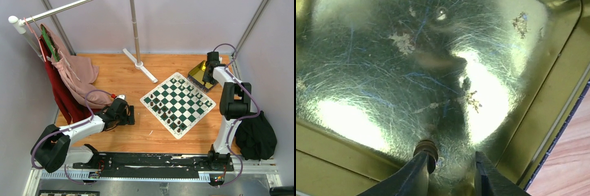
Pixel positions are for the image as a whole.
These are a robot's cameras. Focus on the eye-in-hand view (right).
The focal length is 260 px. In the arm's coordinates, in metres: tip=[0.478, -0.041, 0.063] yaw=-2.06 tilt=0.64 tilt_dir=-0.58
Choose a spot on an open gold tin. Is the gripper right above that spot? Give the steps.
Open gold tin: at (358, 58)
Where the gripper would land: (449, 140)
Offset right in the image ≈ -0.057 m
Offset up in the image ≈ 0.056 m
Image right, in the arm's axes = (cos(yaw), sin(yaw)) = (cos(-2.06), sin(-2.06)) = (-0.470, -0.883)
Image up, in the arm's axes = (-sin(yaw), cos(yaw)) = (0.883, -0.470)
Move = offset right · image right + offset up · image up = -0.057 · (-0.470, -0.883) + 0.056 · (0.883, -0.470) = (0.076, 0.024) m
Goal = tip + move = (0.478, -0.041) + (0.076, 0.024) = (0.554, -0.017) m
Length of the move = √(0.076² + 0.024²) = 0.080 m
Lined up (within 0.02 m)? 0.080 ≥ 0.02, so no
